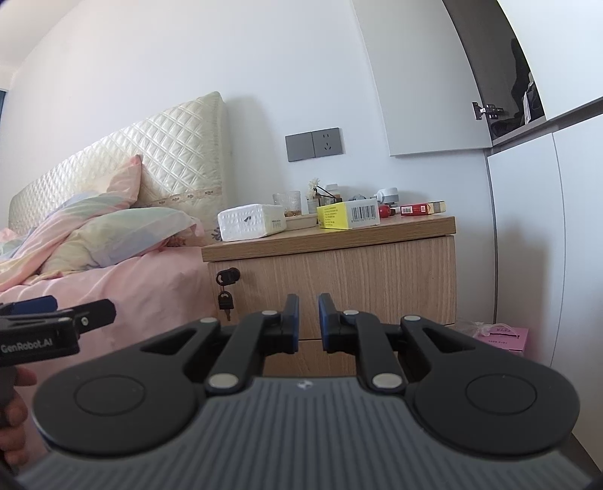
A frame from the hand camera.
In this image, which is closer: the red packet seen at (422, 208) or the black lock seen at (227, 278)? I'd say the black lock.
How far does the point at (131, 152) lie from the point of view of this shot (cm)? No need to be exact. 84 centimeters.
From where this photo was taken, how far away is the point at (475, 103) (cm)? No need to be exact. The camera is 72 centimeters from the point at (475, 103).
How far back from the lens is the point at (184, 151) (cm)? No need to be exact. Its depth is about 79 centimeters.
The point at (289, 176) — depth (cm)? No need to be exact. Depth: 88 centimeters.
